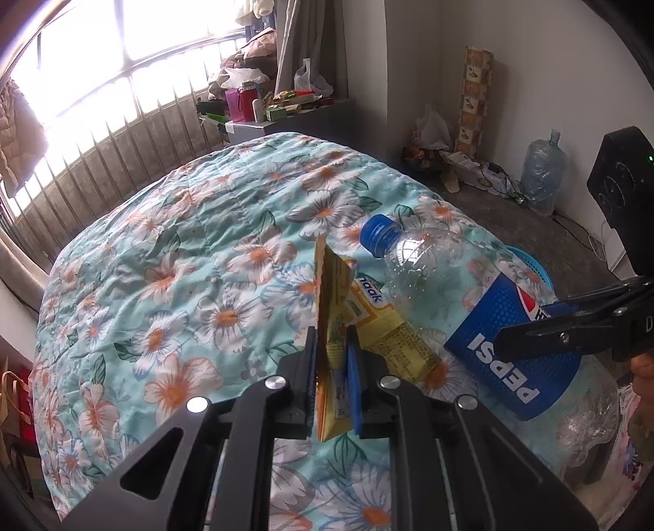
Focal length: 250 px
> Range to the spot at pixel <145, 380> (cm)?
14.5 cm
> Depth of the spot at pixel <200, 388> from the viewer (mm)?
144 mm
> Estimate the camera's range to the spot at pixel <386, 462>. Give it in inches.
4.4 in
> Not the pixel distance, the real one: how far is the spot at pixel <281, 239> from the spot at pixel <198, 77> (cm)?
216.7 cm
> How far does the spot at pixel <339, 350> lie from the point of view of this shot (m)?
0.106 m
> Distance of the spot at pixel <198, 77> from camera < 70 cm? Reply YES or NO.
NO
